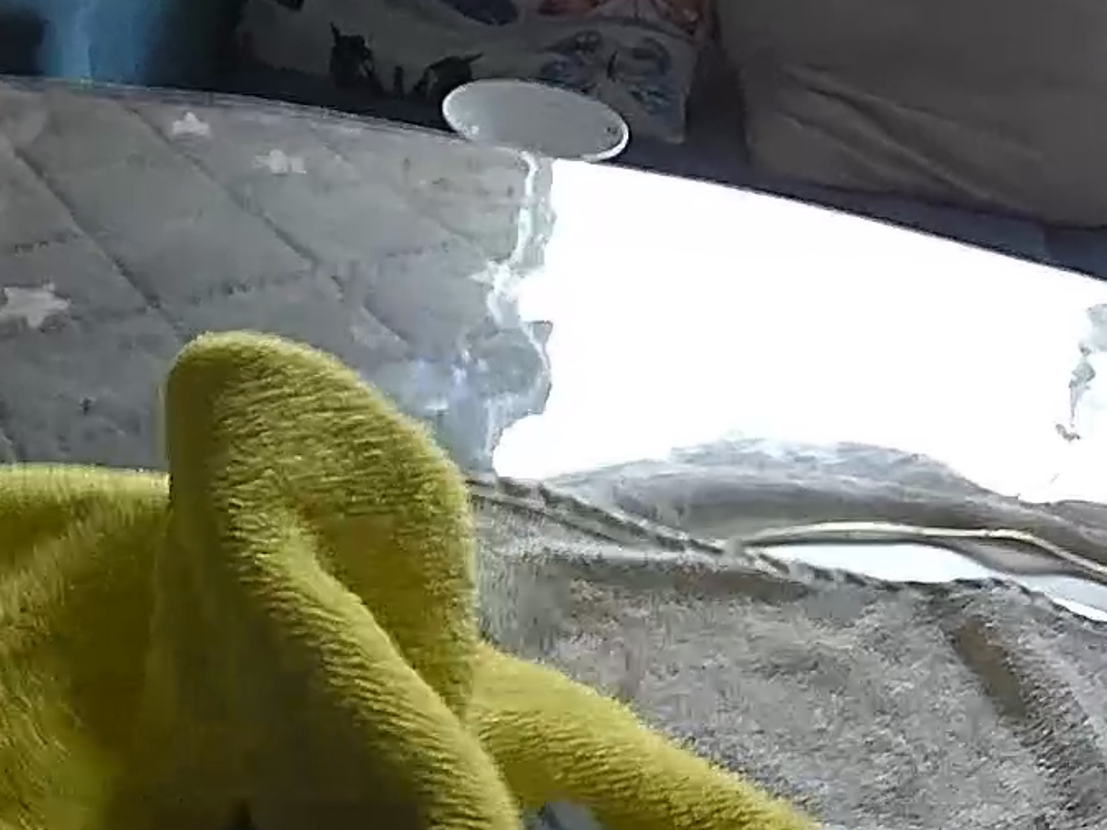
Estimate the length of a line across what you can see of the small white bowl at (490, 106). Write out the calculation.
True size ≈ 20.7 cm
Edges: (446, 98), (627, 138)
Size in pixels = √((627 - 446)² + (138 - 98)²) = 185 px
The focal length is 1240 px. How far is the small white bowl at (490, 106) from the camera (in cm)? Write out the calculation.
Depth = focal length · true size / size in pixels = 1240 · 20.7 / 185 = 138.7 cm
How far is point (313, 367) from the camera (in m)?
0.138
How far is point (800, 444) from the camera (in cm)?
30.4
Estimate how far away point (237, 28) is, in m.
1.506
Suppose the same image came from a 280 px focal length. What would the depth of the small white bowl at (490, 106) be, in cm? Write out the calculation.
Depth = focal length · true size / size in pixels = 280 · 20.7 / 185 = 31.3 cm
